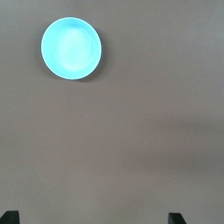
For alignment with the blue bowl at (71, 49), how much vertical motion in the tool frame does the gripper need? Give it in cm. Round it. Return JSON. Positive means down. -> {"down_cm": -18}
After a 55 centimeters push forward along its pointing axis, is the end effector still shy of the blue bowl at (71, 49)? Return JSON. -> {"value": false}
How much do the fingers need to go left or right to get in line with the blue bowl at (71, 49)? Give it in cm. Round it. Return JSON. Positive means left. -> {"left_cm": 7}
